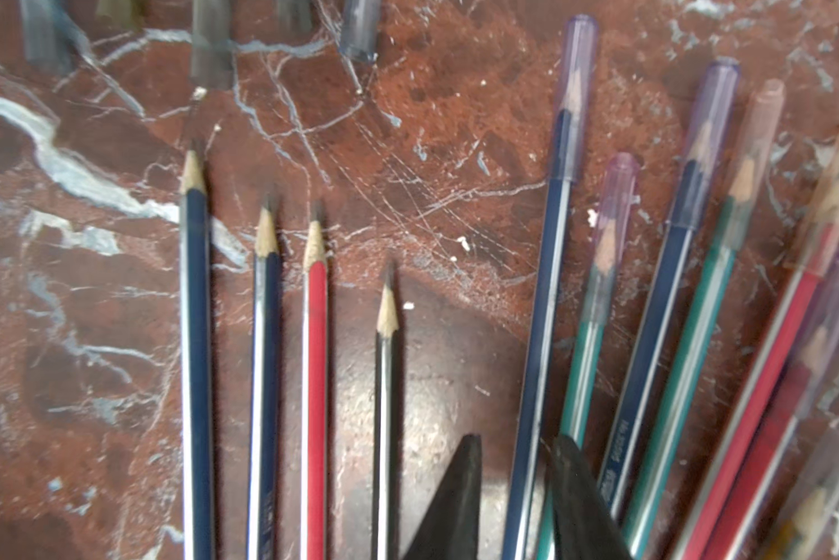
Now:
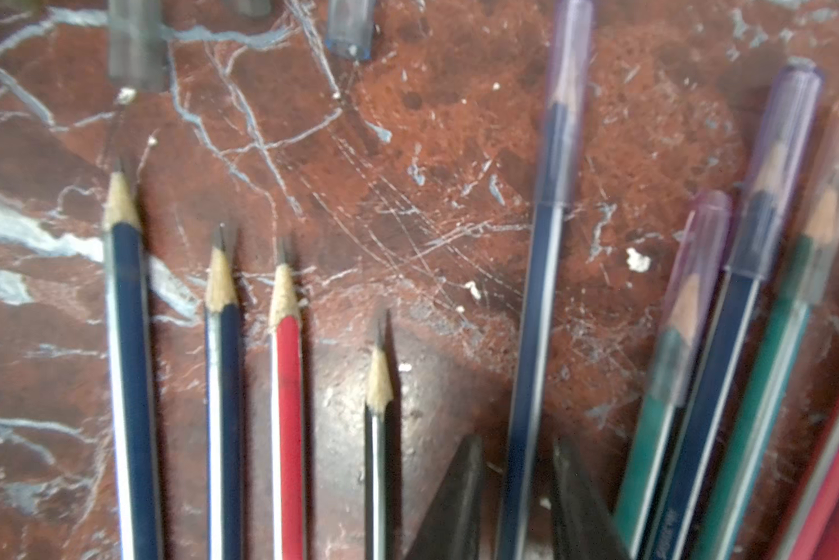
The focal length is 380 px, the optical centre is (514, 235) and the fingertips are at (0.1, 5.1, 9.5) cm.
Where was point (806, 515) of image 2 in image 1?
[734, 430]
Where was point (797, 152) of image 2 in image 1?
[720, 129]
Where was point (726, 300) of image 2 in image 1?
[666, 248]
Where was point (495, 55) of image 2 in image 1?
[483, 59]
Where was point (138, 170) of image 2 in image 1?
[205, 150]
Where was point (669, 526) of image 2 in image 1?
[622, 434]
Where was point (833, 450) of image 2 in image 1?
[757, 374]
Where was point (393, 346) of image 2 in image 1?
[400, 289]
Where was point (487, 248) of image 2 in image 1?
[475, 210]
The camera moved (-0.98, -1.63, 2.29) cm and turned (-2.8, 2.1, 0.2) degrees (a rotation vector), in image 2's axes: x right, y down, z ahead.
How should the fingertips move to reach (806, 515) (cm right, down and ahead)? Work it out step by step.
Same point in image 1: (734, 430)
Lens distortion: small
With the camera's turn undone = (734, 430) rotated by (2.8, -2.1, -0.2) degrees = (712, 403)
Parallax in y = 403 - 515 = -112 px
Pixels from centre = 403 - 235 = 168 px
Depth = (focal length × move down - pixels from centre × move ahead) / parallax = (380 × (-1.63) - 168 × 2.29) / (-112) = (-619.4 - 384.72) / (-112) = -1004.12 / (-112) = 9.0 cm
Right of the camera ≈ 7.0 cm
Down from the camera ≈ 6.2 cm
Offset = (right, down, depth) - fingertips = (7.0, 6.2, 9.0) - (0.1, 5.1, 9.5) = (6.9, 1.1, -0.5) cm
Would closing now pinch that exact spot? no
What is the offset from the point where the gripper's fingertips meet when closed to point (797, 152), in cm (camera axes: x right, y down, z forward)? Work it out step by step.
Same point in image 1: (720, 129)
Lens distortion: small
With the camera's turn undone = (720, 129) rotated by (2.8, -2.1, -0.2) degrees = (705, 110)
Parallax in x = 705 - 797 = -92 px
Pixels from centre = 705 - 514 = 191 px
Depth = (focal length × move right - pixels from centre × move ahead) / parallax = (380 × (-0.98) - 191 × 2.29) / (-92) = (-372.4 - 437.39) / (-92) = -809.79 / (-92) = 8.8 cm
Right of the camera = (x - centre x) × depth / focal length = (797 - 514) × 8.8 / 380 = 6.6 cm
Down from the camera = (y - centre y) × depth / focal length = (152 - 235) × 8.8 / 380 = -1.9 cm
Offset = (right, down, depth) - fingertips = (6.6, -1.9, 8.8) - (0.1, 5.1, 9.5) = (6.5, -7.0, -0.7) cm
Would closing now pinch that exact spot? no
